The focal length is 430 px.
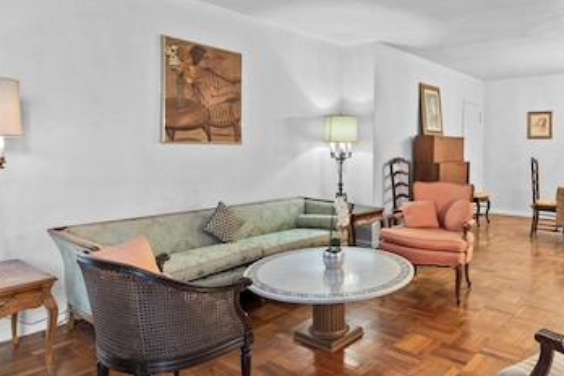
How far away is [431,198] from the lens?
4018 mm

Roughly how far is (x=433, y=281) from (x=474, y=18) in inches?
102

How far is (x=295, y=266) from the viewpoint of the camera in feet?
9.55

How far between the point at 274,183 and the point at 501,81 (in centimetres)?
512

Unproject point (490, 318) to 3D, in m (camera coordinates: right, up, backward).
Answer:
(1.53, -0.96, -2.96)

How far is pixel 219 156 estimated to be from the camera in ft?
13.8

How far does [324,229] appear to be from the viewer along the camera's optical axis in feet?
14.1

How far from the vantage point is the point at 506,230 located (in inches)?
228

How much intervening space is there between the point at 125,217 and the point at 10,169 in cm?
81

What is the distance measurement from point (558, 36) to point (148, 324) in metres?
4.83

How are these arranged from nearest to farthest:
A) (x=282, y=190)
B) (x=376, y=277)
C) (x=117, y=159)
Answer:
(x=376, y=277) → (x=117, y=159) → (x=282, y=190)

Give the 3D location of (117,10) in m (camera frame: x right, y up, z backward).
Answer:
(-1.20, 1.36, -3.51)

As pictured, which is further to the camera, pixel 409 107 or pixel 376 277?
pixel 409 107

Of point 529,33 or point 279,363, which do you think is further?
point 529,33

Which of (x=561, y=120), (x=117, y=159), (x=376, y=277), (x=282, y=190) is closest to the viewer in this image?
(x=376, y=277)

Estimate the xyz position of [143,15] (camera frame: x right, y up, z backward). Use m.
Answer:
(-1.06, 1.39, -3.64)

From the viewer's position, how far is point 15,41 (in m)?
3.13

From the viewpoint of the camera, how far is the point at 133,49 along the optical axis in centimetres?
362

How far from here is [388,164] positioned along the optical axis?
533 centimetres

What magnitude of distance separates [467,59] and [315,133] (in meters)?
2.58

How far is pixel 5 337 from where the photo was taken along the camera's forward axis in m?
3.22

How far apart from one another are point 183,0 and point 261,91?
109 centimetres
